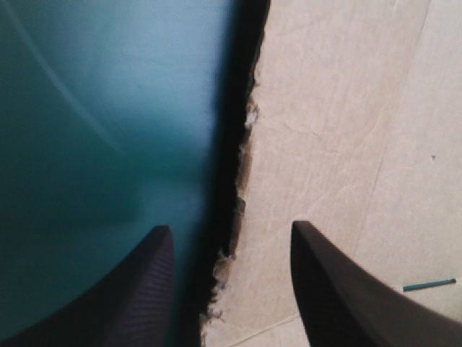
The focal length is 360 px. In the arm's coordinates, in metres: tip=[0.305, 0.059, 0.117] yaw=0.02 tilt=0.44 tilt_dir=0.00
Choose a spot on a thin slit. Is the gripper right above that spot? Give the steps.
Thin slit: at (429, 285)
Spot straight below the gripper: (191, 199)
Offset right in the picture: about 0.173 m
Offset up in the picture: about -0.110 m
Picture right, in the arm's axes = (cos(yaw), sin(yaw)) = (cos(0.02), sin(0.02)) = (1.000, 0.020)
Picture up, in the arm's axes = (-sin(yaw), cos(yaw)) = (-0.020, 1.000)
Move = offset right * picture right + offset up * picture up = 0.173 * (1.000, 0.020) + (-0.110) * (-0.020, 1.000) = (0.175, -0.107) m
Target = tip + move = (0.305, 0.059) + (0.175, -0.107) = (0.480, -0.048) m
Distance to move = sqrt(0.175^2 + (-0.107)^2) = 0.205 m
Lined up (within 0.02 m)? 0.205 >= 0.02, so no
